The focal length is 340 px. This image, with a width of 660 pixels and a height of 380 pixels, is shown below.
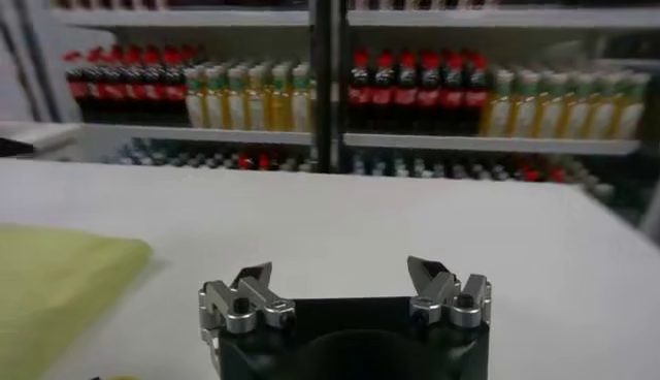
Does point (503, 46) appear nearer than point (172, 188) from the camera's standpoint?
No

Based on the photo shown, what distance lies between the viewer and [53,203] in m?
0.517

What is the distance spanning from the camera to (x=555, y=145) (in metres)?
1.010

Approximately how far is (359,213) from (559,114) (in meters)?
0.852

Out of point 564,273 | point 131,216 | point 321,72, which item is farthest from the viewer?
point 321,72

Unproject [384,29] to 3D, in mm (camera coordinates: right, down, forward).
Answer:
(183, -588, 1225)

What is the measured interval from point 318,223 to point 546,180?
94.8 cm

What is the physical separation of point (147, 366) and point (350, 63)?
93.6 centimetres

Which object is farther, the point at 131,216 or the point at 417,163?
the point at 417,163

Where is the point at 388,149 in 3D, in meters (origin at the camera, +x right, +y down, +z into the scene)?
(0.214, -0.165, 1.329)

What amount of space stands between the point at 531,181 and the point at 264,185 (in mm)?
899

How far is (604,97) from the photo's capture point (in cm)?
96.9

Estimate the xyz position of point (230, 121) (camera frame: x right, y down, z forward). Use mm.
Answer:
(-351, -238, 1146)

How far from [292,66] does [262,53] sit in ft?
0.844

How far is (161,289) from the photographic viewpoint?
0.352 metres

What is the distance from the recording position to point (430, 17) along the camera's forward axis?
0.942 meters

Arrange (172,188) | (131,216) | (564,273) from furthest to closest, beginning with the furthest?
(172,188) > (131,216) > (564,273)

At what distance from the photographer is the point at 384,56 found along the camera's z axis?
3.379 ft

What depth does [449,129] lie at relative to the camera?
3.519ft

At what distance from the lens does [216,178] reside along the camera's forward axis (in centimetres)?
60.8

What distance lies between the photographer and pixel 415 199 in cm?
53.9

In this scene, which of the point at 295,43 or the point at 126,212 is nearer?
the point at 126,212

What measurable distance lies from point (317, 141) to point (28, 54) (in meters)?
1.725
